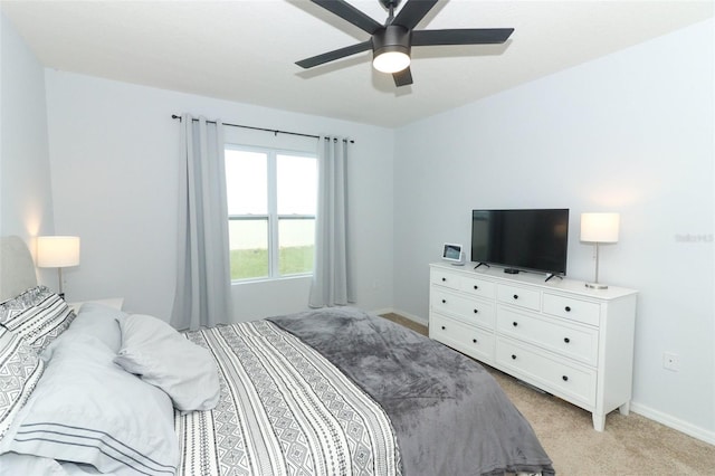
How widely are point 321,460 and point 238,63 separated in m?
2.76

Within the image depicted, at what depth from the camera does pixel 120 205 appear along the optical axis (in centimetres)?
324

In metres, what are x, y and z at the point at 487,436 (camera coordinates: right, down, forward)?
(0.58, 0.88, 1.55)

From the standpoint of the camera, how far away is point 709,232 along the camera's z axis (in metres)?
2.19

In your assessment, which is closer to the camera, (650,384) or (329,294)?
(650,384)

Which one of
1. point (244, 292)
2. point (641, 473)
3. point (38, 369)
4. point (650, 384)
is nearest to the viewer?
point (38, 369)

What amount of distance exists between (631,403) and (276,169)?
387 cm

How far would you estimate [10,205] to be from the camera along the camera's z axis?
2086 mm

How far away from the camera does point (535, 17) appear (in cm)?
211

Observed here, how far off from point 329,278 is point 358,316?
1.79 meters

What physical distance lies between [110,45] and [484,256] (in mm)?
3487

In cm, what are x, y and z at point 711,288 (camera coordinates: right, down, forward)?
(223, 32, 220)

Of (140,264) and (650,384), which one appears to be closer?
(650,384)

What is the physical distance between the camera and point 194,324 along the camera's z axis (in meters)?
3.47

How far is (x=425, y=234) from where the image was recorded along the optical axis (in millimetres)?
4406

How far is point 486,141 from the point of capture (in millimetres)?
3592

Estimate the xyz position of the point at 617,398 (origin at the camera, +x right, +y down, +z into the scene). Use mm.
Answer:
(1794, 1108, 2406)

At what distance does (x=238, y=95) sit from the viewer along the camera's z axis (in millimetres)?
3496

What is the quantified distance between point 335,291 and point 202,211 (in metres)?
1.81

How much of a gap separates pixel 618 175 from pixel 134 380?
3.22 metres

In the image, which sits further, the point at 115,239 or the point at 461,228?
the point at 461,228

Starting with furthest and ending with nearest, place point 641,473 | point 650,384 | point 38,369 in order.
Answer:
point 650,384, point 641,473, point 38,369

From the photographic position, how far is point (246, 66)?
2.80m
